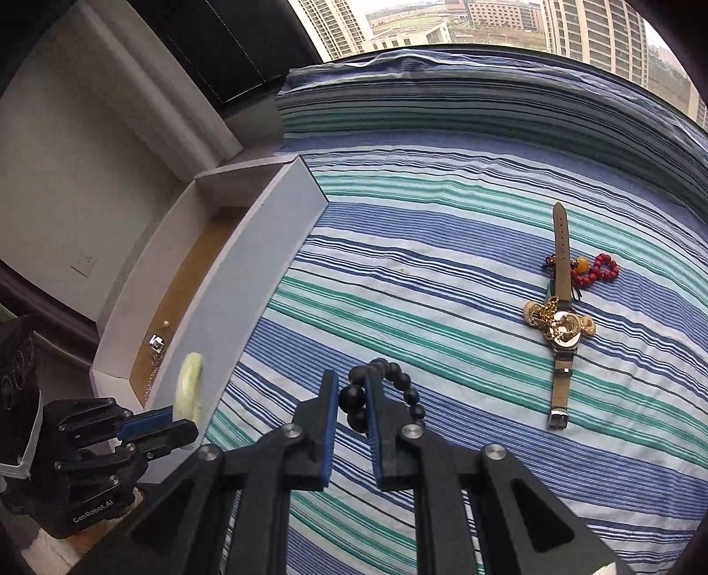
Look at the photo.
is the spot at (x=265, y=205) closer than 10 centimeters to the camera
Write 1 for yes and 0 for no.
0
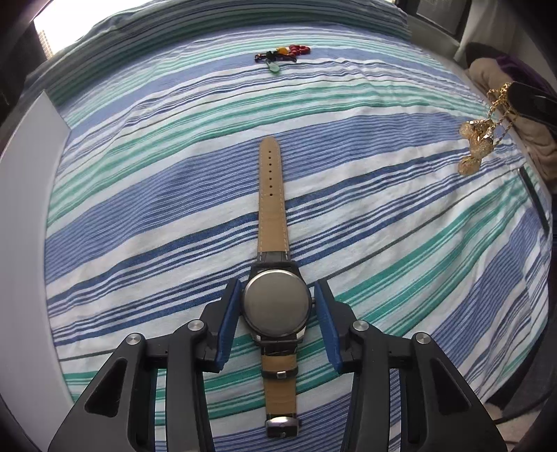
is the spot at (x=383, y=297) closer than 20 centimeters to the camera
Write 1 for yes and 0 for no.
1
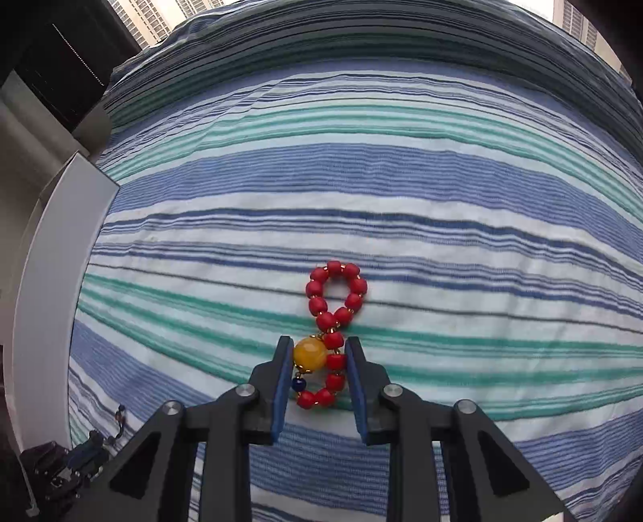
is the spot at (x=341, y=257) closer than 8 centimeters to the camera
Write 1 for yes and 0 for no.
0
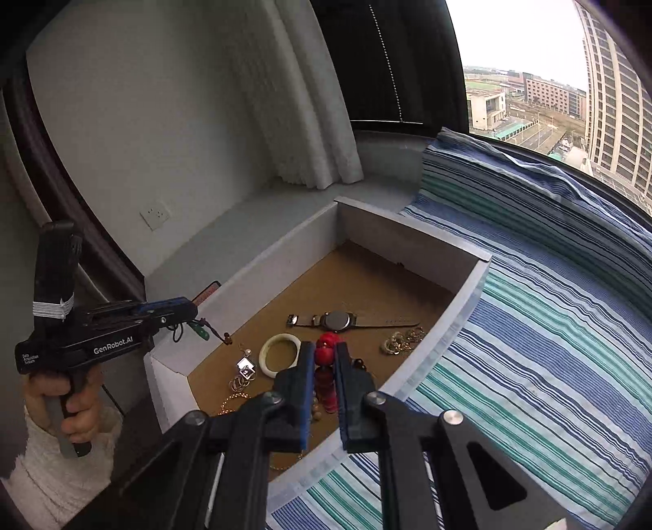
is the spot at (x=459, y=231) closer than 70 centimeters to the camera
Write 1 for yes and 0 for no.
1
